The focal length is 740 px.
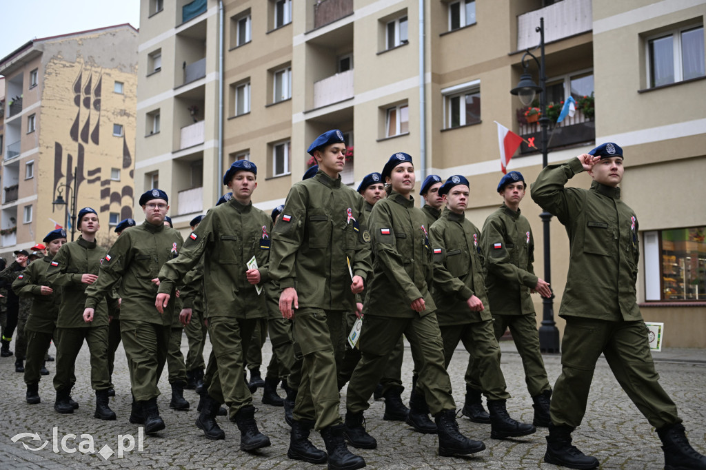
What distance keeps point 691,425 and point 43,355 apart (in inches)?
288

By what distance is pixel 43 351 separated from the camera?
30.5ft

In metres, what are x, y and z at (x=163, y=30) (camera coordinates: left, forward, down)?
(8.44, 32.84, -9.09)

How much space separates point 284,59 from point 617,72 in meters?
13.2

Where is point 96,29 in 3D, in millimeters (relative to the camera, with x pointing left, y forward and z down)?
(17959, 51812, -14381)

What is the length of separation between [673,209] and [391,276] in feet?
40.9

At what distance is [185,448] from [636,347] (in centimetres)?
358

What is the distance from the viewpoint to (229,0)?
29500mm

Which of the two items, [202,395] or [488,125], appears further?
[488,125]

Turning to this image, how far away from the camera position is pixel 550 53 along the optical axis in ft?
61.9

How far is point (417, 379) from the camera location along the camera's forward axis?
702 centimetres

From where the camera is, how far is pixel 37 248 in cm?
1297

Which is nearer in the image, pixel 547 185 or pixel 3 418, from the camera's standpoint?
pixel 547 185

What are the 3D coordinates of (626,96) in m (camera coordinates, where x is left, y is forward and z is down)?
(-6.28, 16.97, -3.17)

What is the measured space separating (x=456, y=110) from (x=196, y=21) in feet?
46.8

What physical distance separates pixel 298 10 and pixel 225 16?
192 inches

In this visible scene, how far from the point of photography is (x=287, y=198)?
5789 millimetres

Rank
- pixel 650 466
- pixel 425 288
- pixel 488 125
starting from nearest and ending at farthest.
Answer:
1. pixel 650 466
2. pixel 425 288
3. pixel 488 125

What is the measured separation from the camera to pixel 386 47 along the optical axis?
23.1 m

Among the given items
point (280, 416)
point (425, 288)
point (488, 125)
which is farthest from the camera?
point (488, 125)

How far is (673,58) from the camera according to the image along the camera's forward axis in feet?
54.6

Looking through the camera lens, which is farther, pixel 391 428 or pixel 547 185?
pixel 391 428

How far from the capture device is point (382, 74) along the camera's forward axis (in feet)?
74.4
